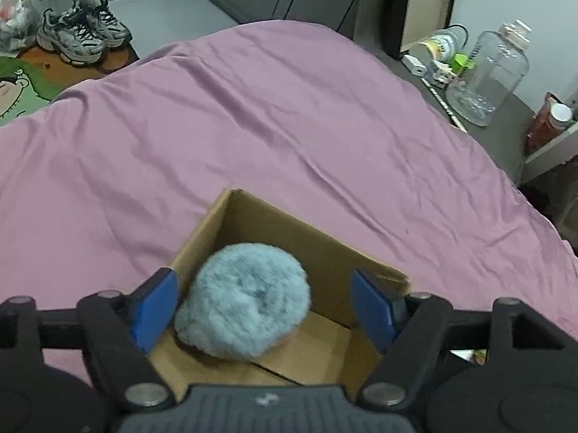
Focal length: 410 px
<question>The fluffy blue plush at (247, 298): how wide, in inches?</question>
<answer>It's about 2.9in across.</answer>
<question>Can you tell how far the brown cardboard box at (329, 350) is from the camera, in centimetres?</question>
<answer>The brown cardboard box at (329, 350) sits about 31.2cm away.</answer>
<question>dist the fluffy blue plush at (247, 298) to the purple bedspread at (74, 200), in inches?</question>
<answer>About 7.2in apart.</answer>
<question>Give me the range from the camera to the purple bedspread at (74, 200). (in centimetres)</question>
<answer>33.4cm, roughly.</answer>
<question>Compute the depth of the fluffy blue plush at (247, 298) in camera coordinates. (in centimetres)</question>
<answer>Its depth is about 26.4cm.</answer>
